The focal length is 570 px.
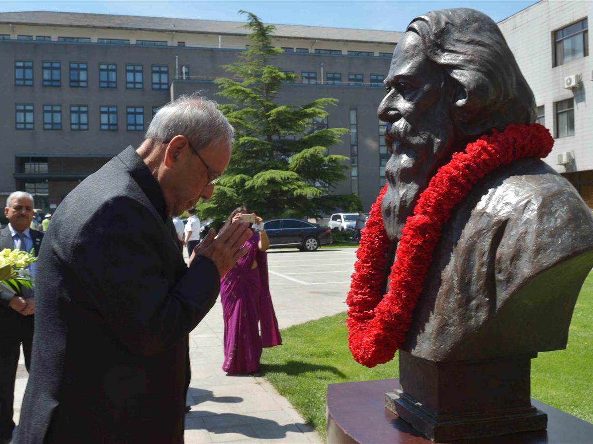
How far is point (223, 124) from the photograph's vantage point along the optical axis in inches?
76.3

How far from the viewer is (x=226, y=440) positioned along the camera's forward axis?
4.46 m

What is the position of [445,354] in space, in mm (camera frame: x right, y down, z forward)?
(678, 605, 2582)

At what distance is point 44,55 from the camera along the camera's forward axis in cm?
4521

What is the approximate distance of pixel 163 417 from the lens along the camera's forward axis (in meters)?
1.80

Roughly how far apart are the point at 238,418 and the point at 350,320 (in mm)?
2243

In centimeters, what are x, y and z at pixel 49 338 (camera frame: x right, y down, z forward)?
(-77, 37, 176)

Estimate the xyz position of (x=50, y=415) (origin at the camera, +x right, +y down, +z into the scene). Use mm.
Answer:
(-752, 591, 1715)

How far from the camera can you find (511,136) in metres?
2.71

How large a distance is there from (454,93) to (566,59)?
24.4 m

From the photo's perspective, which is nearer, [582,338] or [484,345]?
[484,345]

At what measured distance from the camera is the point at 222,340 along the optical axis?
26.6 feet

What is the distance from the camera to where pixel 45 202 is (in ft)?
158

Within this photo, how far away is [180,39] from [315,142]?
2869 cm

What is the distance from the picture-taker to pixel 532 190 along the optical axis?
2527 mm

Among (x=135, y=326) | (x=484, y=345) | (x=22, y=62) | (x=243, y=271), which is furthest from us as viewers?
(x=22, y=62)

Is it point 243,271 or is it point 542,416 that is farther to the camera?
point 243,271

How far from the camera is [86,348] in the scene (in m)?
1.73

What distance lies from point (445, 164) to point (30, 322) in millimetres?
3433

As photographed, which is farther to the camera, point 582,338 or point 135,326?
point 582,338

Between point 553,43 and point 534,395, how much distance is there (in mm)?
23163

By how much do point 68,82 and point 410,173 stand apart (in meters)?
47.8

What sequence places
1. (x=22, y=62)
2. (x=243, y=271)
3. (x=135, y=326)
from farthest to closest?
1. (x=22, y=62)
2. (x=243, y=271)
3. (x=135, y=326)
